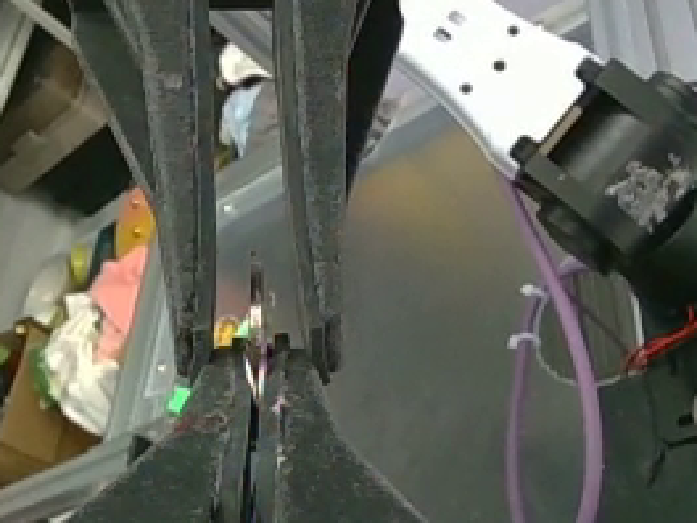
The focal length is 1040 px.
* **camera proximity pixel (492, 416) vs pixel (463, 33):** Pixel (463, 33).
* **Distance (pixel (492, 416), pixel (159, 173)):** 0.509 m.
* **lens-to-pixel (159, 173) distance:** 0.135 m.
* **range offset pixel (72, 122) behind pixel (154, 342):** 1.857 m.
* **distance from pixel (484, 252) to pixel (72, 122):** 2.284 m.
